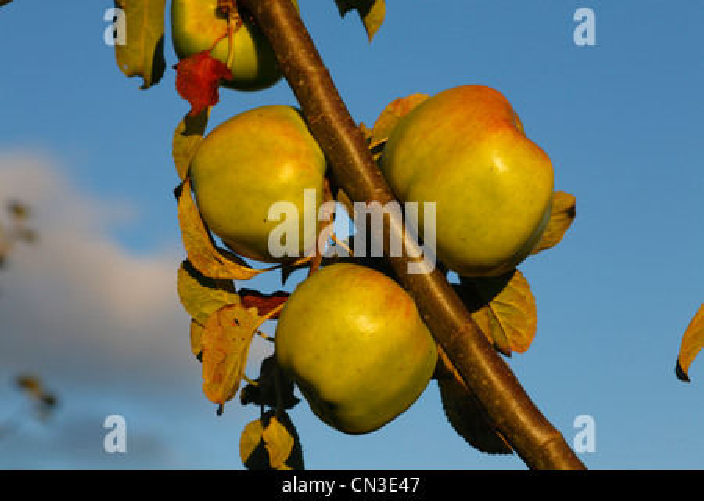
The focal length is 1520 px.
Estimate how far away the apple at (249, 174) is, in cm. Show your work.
Opposite edges: (265, 105), (265, 262)
True span ≈ 6.8 cm
Span in pixels = 262 - 105 = 157 px
Depth = focal length × true span / span in pixels = 1520 × 6.8 / 157 = 65.8 cm
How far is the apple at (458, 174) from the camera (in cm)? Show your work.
Opposite edges: (423, 102), (526, 258)
True span ≈ 7.9 cm
Span in pixels = √((526 - 423)² + (258 - 102)²) = 187 px
Depth = focal length × true span / span in pixels = 1520 × 7.9 / 187 = 64.2 cm
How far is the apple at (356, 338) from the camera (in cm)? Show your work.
Opposite edges: (306, 278), (405, 412)
True span ≈ 7.0 cm
Span in pixels = √((405 - 306)² + (412 - 278)²) = 167 px
Depth = focal length × true span / span in pixels = 1520 × 7.0 / 167 = 63.7 cm
